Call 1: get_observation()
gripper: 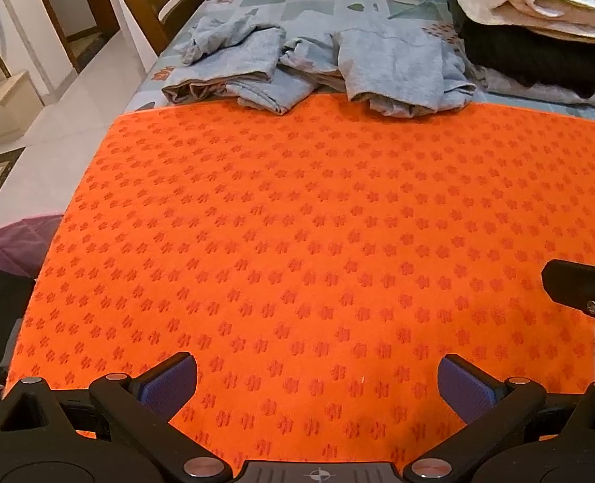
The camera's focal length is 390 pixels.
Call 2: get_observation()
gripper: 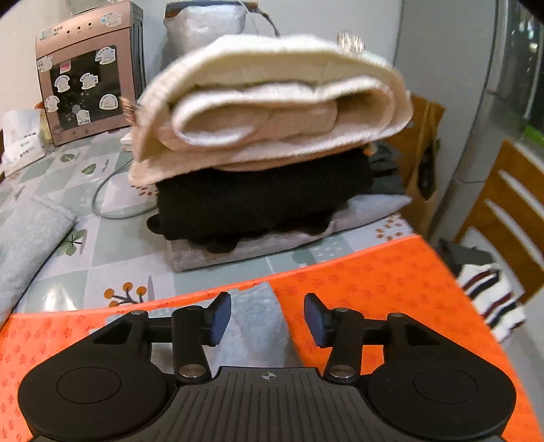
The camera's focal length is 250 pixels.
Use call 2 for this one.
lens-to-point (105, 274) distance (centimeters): 23.0
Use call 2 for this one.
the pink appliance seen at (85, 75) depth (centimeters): 40.0
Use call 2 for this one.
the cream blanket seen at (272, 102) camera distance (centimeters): 14.7
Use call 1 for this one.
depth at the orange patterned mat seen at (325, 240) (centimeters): 32.9
